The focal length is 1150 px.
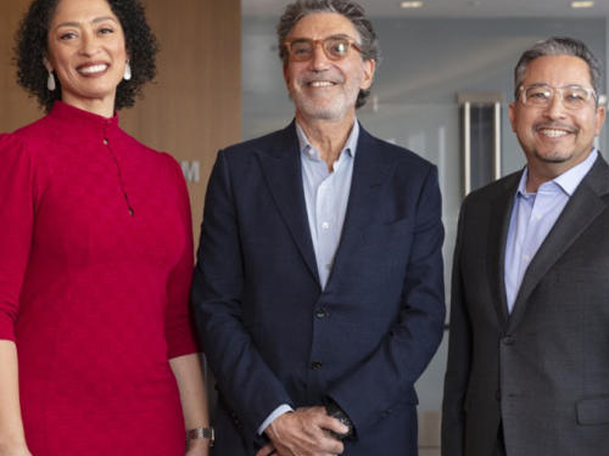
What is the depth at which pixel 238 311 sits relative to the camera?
2778 millimetres

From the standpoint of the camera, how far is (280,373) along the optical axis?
8.83 feet

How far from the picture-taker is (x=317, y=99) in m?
2.81

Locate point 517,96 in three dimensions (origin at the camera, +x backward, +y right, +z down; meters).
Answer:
(-2.90, 0.54, -0.33)

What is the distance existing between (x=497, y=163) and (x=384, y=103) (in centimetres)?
101

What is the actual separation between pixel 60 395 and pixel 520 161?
709 centimetres

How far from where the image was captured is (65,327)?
2.53 meters

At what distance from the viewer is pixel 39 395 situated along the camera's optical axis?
2.51 metres

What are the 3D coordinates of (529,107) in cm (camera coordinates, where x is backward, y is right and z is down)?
(-283, 55, -30)

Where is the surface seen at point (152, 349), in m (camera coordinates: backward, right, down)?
(-2.63, -0.35, 0.28)

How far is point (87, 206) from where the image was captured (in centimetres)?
257

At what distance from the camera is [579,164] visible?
2826mm

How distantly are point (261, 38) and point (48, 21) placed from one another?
6.45 meters

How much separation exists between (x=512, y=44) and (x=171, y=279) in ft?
22.5

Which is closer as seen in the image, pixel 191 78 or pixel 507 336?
pixel 507 336

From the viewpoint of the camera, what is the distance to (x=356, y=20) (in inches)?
114

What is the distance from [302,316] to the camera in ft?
8.84

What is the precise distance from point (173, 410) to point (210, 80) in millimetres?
5611

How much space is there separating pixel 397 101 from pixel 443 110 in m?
0.37

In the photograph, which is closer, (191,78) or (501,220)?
(501,220)
